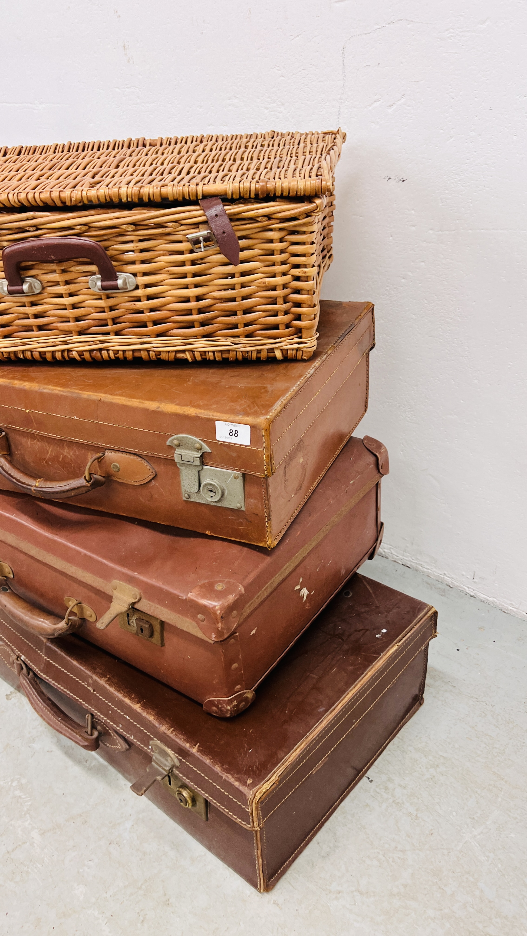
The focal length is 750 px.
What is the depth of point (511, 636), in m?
0.924
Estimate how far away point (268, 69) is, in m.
0.862
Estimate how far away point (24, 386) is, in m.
0.705
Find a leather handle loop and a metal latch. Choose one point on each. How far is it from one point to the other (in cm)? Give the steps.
Leather handle loop: at (54, 710), depth ≈ 74.7 cm
Metal latch: at (170, 781), depth ≈ 68.3 cm
Difference across the image ≈ 13.1 cm
Depth difference = 74.7 - 68.3 = 6.4 cm
Total distance = √(difference across the image² + depth difference²) = √(13.1² + 6.4²) = 14.6 cm
